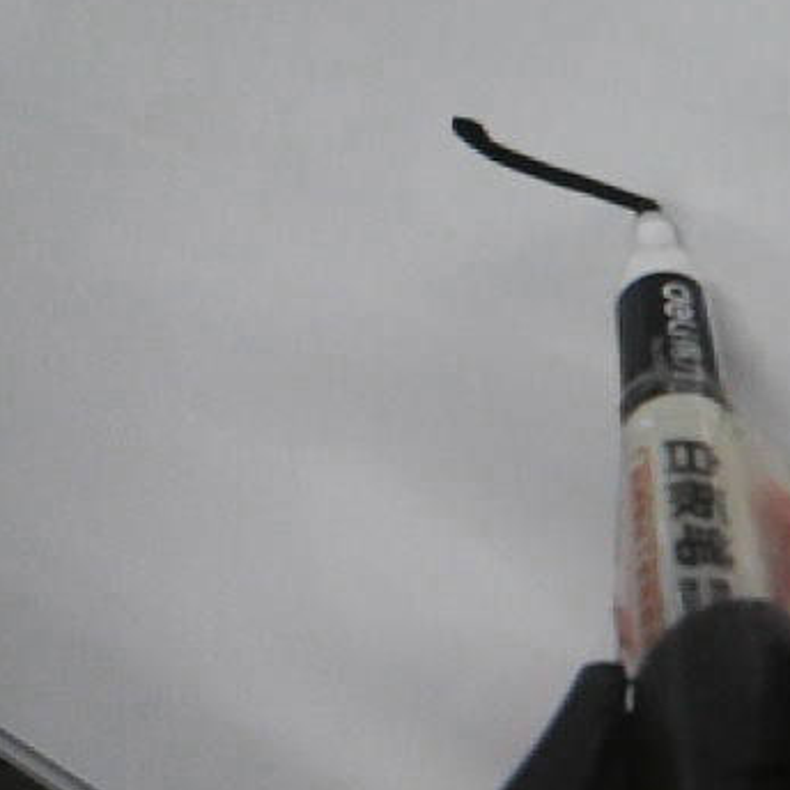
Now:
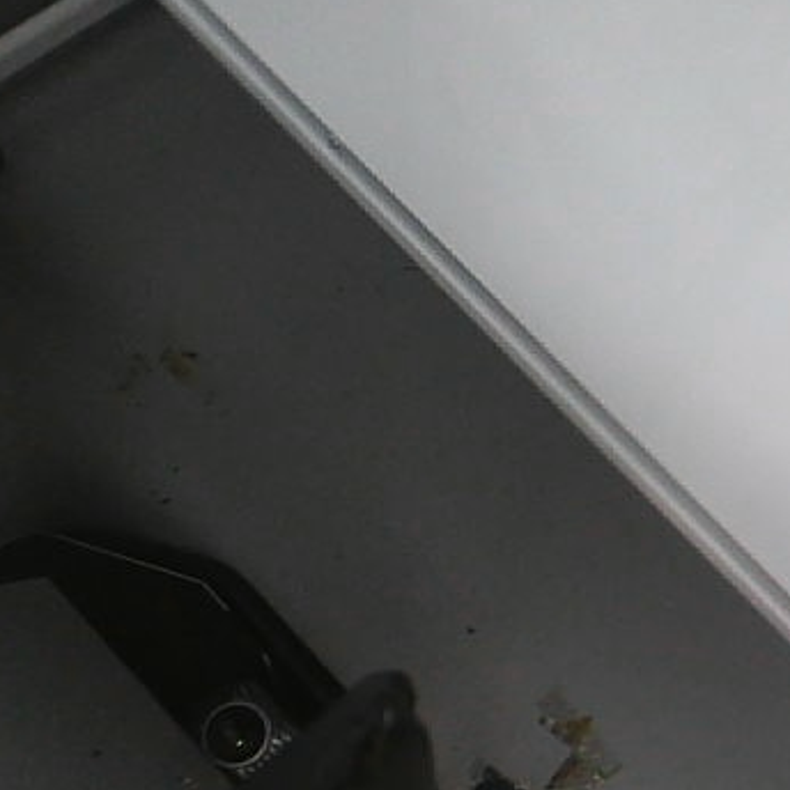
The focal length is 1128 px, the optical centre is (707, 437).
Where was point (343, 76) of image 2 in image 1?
[117, 781]
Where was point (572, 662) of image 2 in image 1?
out of view
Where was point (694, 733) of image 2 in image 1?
out of view
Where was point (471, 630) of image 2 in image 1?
out of view
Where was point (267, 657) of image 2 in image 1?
out of view
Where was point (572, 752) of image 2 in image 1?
out of view
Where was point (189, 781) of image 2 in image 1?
out of view
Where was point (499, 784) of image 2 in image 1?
out of view
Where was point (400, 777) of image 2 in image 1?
on the gripper
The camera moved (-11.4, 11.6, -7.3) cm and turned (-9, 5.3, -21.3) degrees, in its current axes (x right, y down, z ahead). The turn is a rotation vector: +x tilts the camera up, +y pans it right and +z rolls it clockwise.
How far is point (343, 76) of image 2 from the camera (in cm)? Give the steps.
In image 1: (117, 781)
Lens distortion: small
Corrected for the turn = (117, 781) rotated by (9, -5.3, 21.3) degrees = (-65, 350)
Shift in x = -65 - 343 = -408 px
Pixels from centre = -65 - 707 = -772 px
Depth = (focal length * move right - pixels from centre * move ahead) / shift = (1128 * (-11.4) - (-772) * (-7.3)) / (-408) = (-12859.2 - 5635.6) / (-408) = -18494.8 / (-408) = 45.3 cm
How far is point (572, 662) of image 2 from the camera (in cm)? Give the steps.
In image 1: out of view, so can't triangulate
Depth ≈ 112.0 cm
